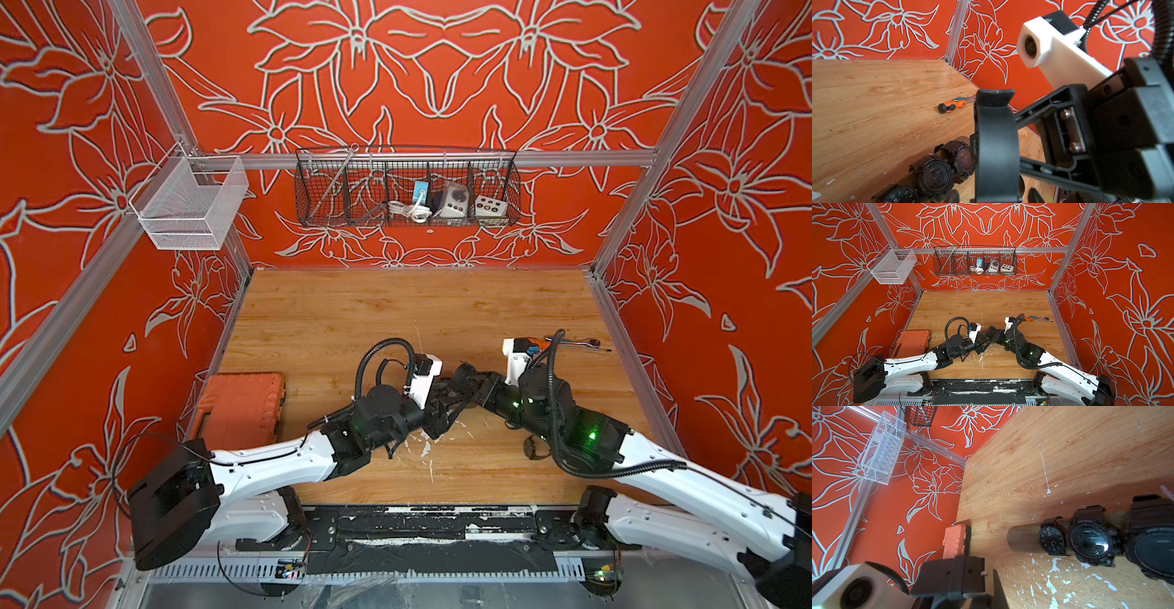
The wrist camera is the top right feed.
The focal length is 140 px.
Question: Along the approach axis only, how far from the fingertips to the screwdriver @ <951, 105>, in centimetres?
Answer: 33.5 cm

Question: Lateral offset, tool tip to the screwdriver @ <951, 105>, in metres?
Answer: 0.122 m left

